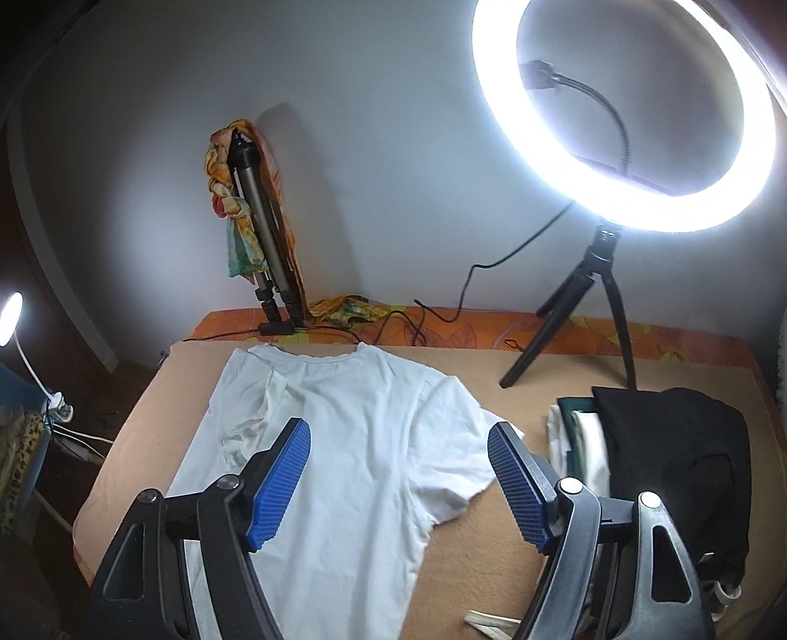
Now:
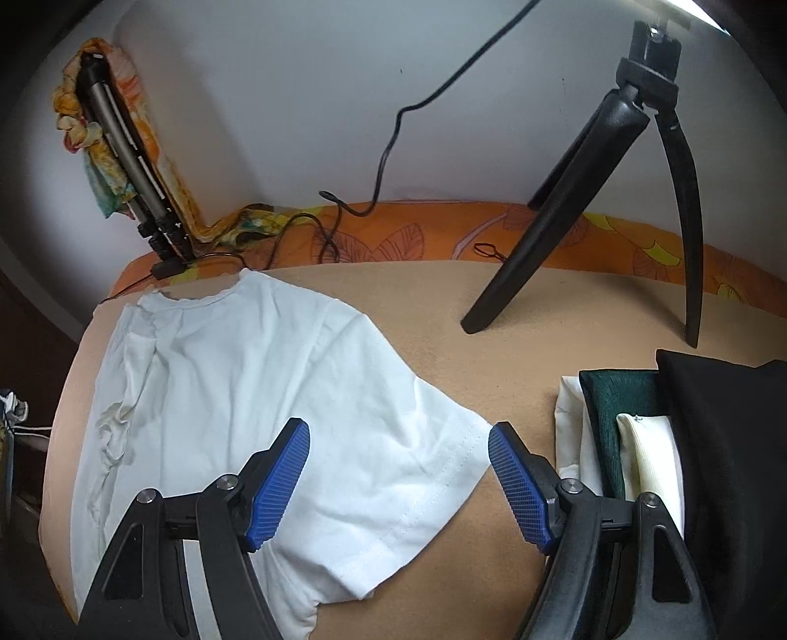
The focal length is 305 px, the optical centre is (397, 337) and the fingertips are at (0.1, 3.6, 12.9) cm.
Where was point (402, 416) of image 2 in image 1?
[476, 425]
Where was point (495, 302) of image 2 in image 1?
[517, 372]
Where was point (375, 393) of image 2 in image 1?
[463, 414]
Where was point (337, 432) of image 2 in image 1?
[444, 433]
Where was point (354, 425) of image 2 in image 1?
[453, 429]
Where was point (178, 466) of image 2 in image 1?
[326, 463]
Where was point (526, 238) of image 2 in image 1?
[535, 338]
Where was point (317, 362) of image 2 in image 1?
[425, 400]
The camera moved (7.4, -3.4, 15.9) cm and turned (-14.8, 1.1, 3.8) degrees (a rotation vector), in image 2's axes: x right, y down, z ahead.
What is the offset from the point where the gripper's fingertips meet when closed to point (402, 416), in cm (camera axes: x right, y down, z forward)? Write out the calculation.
Match in image 1: (476, 425)
Lens distortion: small
Without the rotation = (476, 425) rotated by (14.8, -1.1, -3.8) degrees = (470, 339)
Parallax in y = 339 - 416 = -77 px
Pixels from centre = 339 - 337 = 2 px
Depth = (focal length * move down - pixels from centre * move ahead) / parallax = (305 * (-3.4) - 2 * 15.9) / (-77) = (-1037 - 31.8) / (-77) = -1068.8 / (-77) = 13.9 cm
Right of the camera = (x - centre x) * depth / focal length = (402 - 397) * 13.9 / 305 = 0.2 cm
Down from the camera = (y - centre y) * depth / focal length = (416 - 337) * 13.9 / 305 = 3.6 cm
Offset = (right, down, depth) - fingertips = (0.2, 3.6, 13.9) - (0.1, 3.6, 12.9) = (0.1, 0.0, 1.0) cm
Would the fingertips close on that exact spot? maybe
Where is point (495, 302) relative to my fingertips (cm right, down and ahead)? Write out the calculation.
Match in image 1: (517, 372)
Lens distortion: too large to triangulate
Depth by eye ~ 16.4 cm
Right of the camera ~ 5.5 cm
Down from the camera ~ -2.0 cm
Offset = (right, down, depth) - fingertips = (5.5, -2.0, 16.4) - (0.1, 3.6, 12.9) = (5.4, -5.6, 3.5) cm
Would the fingertips close on that exact spot? no
